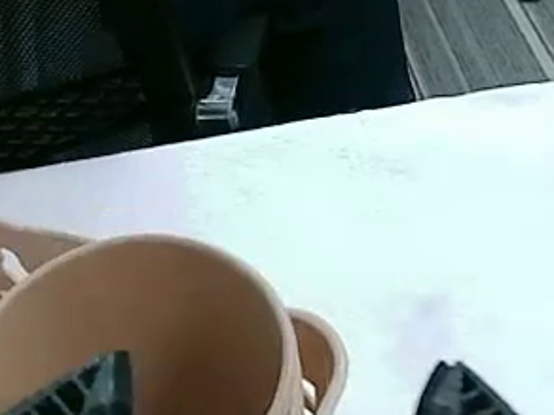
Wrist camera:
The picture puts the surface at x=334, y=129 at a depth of 19 inches.
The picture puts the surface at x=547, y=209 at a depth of 17 inches.
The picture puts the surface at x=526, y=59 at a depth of 61 inches.
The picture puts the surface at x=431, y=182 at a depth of 17 inches.
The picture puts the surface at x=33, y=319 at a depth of 8 inches.
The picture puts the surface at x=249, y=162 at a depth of 18 inches.
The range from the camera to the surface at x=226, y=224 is 17 inches.
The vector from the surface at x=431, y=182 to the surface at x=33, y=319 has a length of 11 inches.
